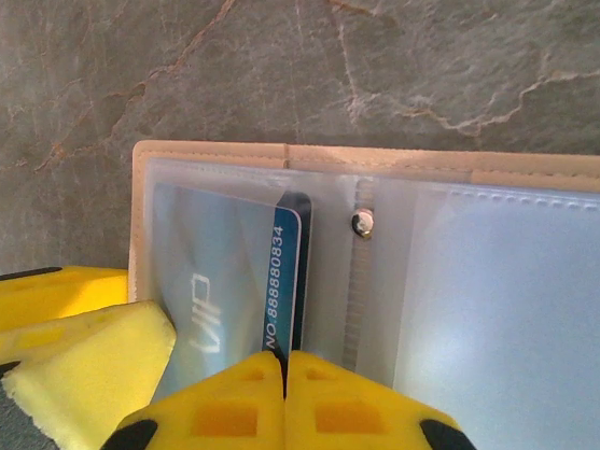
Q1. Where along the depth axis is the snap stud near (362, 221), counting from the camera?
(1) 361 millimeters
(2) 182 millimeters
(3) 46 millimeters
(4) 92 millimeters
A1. 4

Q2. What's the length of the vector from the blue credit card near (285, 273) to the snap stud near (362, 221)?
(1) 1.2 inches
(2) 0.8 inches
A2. 2

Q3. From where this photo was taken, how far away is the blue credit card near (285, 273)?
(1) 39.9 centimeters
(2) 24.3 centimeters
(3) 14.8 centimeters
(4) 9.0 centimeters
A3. 4

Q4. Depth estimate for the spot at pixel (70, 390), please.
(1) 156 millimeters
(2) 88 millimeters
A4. 2

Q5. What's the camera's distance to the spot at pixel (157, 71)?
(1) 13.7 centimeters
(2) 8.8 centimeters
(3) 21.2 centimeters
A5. 1

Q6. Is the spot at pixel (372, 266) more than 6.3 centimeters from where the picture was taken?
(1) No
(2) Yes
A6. 2

